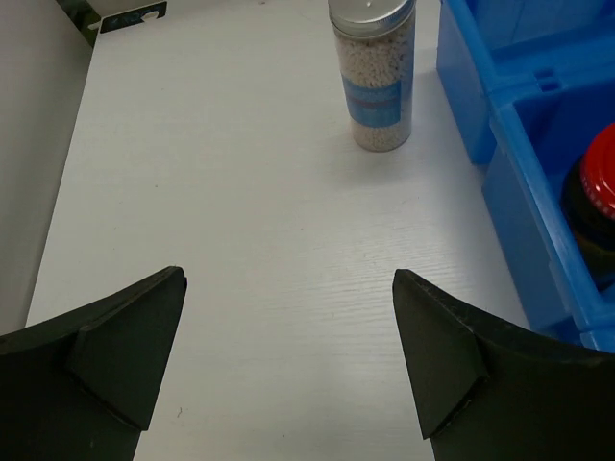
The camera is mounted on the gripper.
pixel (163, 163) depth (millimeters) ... 437
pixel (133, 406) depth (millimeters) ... 107
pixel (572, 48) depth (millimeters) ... 367
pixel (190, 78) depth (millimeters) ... 482
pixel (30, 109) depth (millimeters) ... 491
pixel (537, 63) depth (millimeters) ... 370
